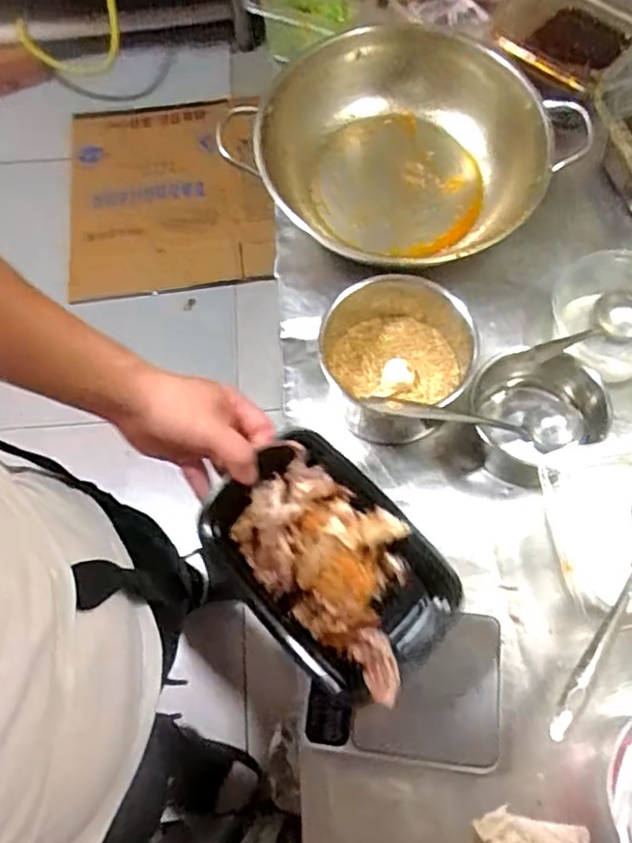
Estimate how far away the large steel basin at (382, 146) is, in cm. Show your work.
Opposite edges: (304, 51), (509, 235)
Physical size ≈ 33.1 cm
Size in the image = √((509 − 304)² + (235 − 51)²) = 275 px
Focal length ≈ 670 px
Distance = focal length × physical size ÷ size in the image = 670 × 33.1 ÷ 275 = 80.6 cm
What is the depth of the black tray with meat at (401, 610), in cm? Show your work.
Opposite edges: (260, 453), (439, 640)
Physical size ≈ 21.7 cm
Size in the image = √((439 − 260)² + (640 − 453)²) = 259 px
Distance = focal length × physical size ÷ size in the image = 670 × 21.7 ÷ 259 = 56.1 cm
